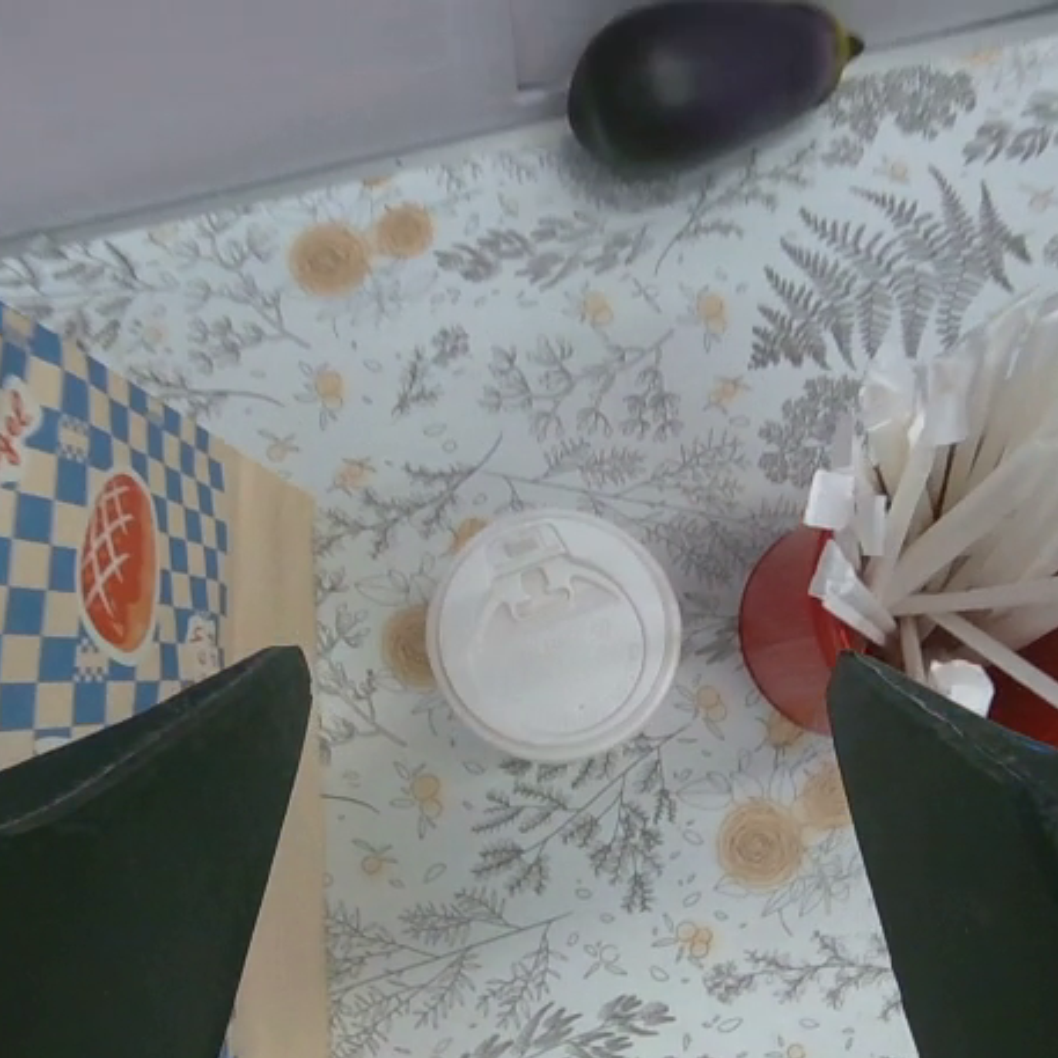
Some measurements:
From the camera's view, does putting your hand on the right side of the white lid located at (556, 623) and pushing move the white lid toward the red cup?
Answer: No
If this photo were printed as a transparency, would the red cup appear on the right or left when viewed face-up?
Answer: Right
